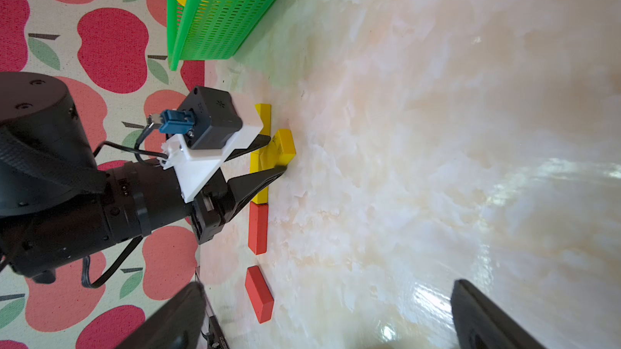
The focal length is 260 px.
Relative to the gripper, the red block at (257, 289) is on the left.
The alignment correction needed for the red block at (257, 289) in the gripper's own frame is 3.3 inches left and 8.1 inches down.
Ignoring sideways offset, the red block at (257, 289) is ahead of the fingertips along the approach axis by 6.2 inches.
